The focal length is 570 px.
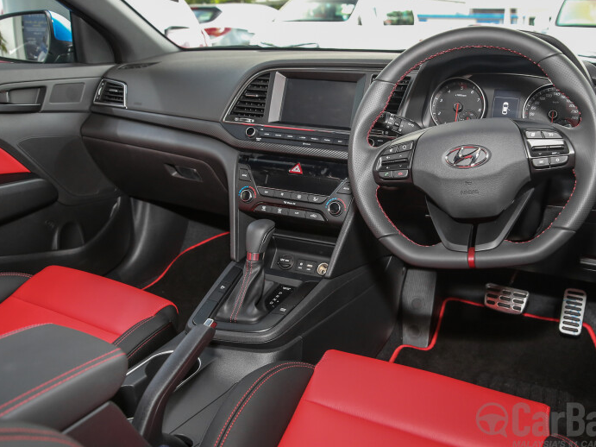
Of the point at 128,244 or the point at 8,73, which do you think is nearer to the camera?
the point at 8,73

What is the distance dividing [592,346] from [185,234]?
2038 mm

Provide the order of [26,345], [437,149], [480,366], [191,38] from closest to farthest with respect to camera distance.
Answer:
[26,345]
[437,149]
[480,366]
[191,38]

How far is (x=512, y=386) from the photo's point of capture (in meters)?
2.14

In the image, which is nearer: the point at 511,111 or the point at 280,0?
the point at 511,111

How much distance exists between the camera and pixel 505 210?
1.35 metres

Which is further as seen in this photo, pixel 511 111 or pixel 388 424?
pixel 511 111

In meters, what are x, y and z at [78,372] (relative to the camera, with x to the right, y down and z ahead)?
(-0.27, 0.19, 0.75)

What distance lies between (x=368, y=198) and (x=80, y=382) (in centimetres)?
88

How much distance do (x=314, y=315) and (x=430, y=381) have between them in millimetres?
759

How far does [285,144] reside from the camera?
6.62 ft

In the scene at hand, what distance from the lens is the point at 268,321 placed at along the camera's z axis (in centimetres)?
190

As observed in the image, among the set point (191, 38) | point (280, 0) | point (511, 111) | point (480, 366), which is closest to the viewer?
point (511, 111)

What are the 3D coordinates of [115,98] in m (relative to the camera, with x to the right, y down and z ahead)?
(-0.80, -0.55, 2.55)

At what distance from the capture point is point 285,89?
83.2 inches

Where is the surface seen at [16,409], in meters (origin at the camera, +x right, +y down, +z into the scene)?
(-0.31, 0.21, 0.67)

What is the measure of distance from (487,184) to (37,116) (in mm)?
1937

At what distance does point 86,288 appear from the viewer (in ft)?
6.24

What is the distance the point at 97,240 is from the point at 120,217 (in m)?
0.19

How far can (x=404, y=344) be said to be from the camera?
2410 mm

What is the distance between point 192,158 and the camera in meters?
2.34

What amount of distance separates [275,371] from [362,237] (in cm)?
93

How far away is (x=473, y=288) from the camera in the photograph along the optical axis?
98.3 inches
